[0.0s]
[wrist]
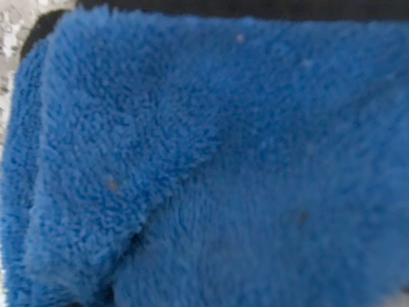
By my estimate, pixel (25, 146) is 8.8cm from the camera.
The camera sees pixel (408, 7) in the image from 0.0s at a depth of 11.5cm.
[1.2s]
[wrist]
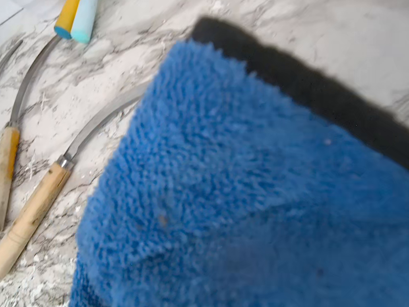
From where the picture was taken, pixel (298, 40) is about 23.0cm away.
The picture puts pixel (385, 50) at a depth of 20.8cm.
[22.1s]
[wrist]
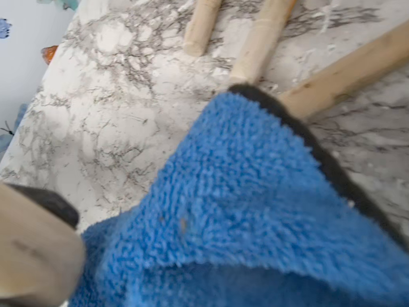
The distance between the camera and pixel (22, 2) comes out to 48.8cm.
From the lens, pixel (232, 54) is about 27.3cm away.
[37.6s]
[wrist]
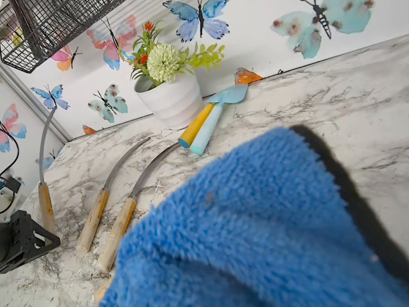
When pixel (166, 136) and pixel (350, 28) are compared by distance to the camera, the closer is pixel (350, 28).
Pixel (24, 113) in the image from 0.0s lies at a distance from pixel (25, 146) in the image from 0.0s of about 1.2cm.
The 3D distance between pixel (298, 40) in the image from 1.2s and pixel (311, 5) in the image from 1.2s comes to 3.0cm.
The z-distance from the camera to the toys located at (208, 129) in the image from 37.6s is 50.5cm.
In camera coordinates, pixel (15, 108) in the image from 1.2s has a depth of 32.0cm.
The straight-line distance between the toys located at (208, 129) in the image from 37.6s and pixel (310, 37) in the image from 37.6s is 23.3cm.
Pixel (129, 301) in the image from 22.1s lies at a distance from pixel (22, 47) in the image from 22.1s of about 64.1cm.
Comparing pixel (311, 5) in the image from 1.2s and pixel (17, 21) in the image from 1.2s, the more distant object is pixel (17, 21) in the image from 1.2s.
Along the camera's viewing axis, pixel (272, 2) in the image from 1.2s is 25.0cm out.
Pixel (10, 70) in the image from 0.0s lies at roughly 9.1cm from the camera.
